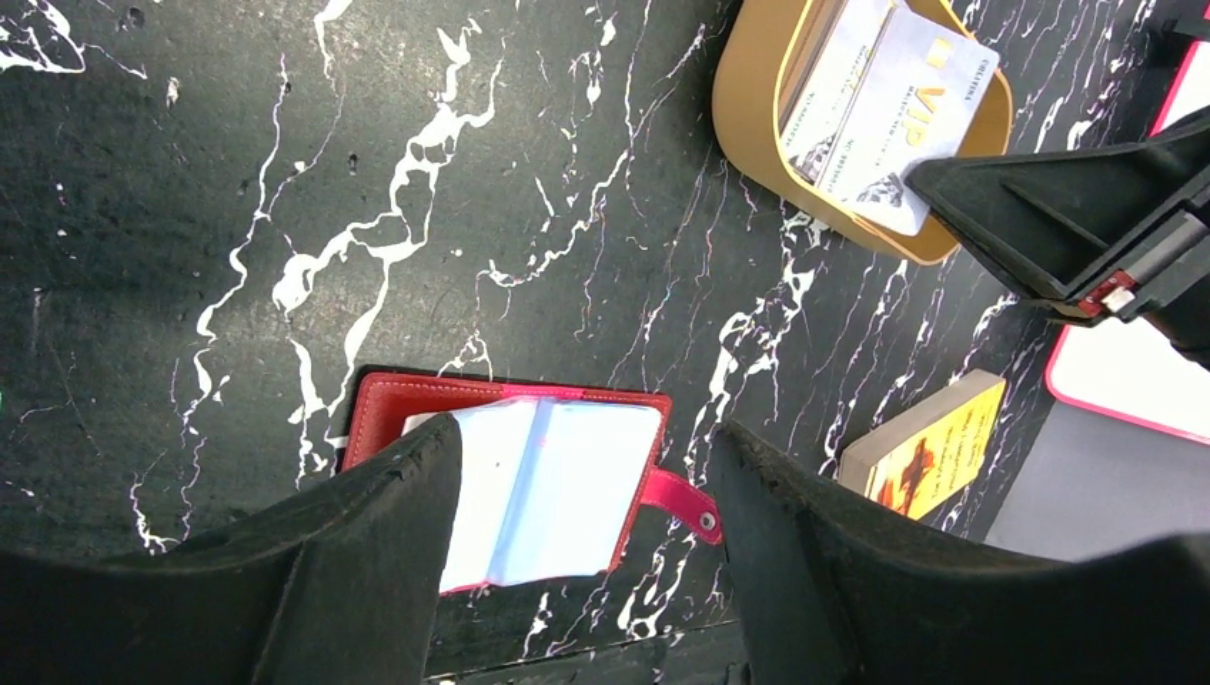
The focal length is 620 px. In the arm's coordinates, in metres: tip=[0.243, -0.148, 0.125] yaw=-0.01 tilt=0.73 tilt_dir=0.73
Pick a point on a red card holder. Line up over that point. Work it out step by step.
Red card holder: pixel (397, 396)
Where the gripper would land: (426, 298)
Gap right in the image ≈ -0.018 m
Gap up in the image ≈ -0.035 m
Image right, in the arm's axes = (cos(yaw), sin(yaw)) = (cos(-0.01), sin(-0.01)) = (1.000, -0.010)
Image up, in the arm's axes = (-sin(yaw), cos(yaw)) = (0.010, 1.000)
Move = gap right × image right + gap up × image up = -0.018 × (1.000, -0.010) + (-0.035) × (0.010, 1.000) = (-0.018, -0.035) m
New position = tip + move = (0.243, -0.148) + (-0.018, -0.035) = (0.225, -0.183) m
Length of the move = √((-0.018)² + (-0.035)²) = 0.039 m
Lined up to begin with (within 0.02 m)? 0.039 ≥ 0.02, so no
